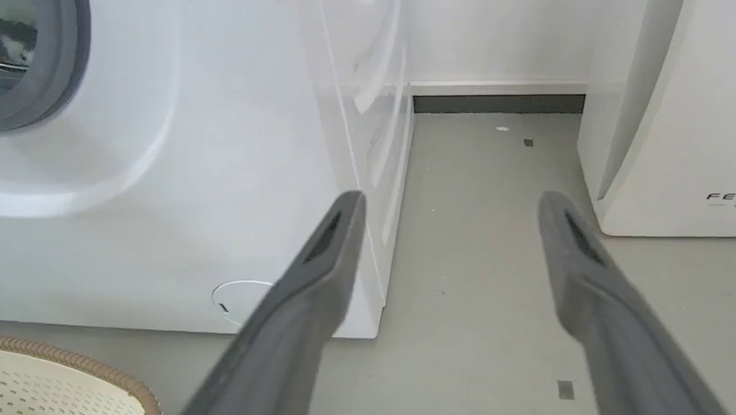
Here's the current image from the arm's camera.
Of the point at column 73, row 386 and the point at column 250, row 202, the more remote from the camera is the point at column 73, row 386.
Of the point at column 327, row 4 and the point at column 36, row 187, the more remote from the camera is the point at column 36, row 187.
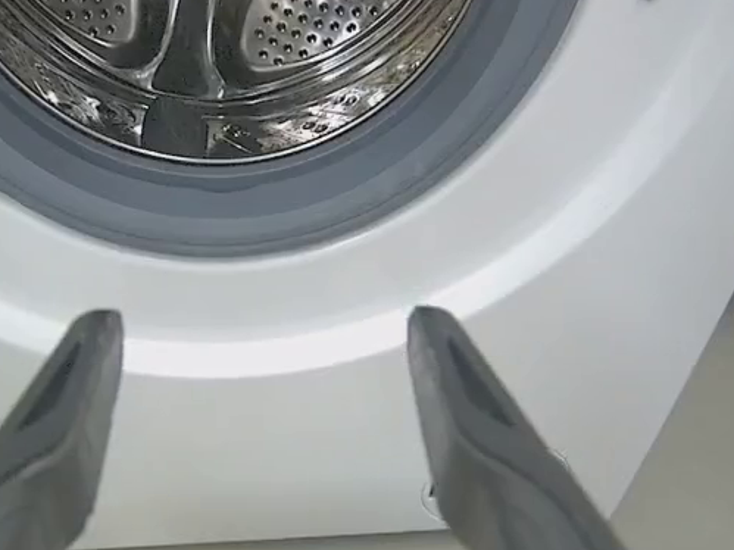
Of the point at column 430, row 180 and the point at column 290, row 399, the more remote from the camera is the point at column 290, row 399.
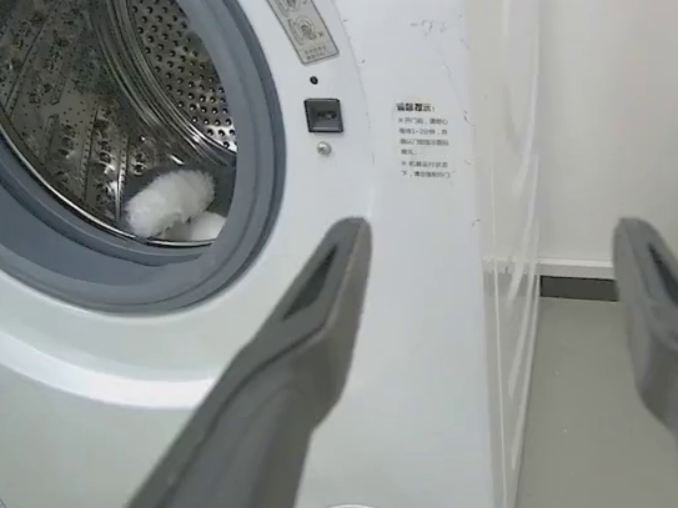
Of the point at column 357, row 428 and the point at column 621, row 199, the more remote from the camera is the point at column 621, row 199.
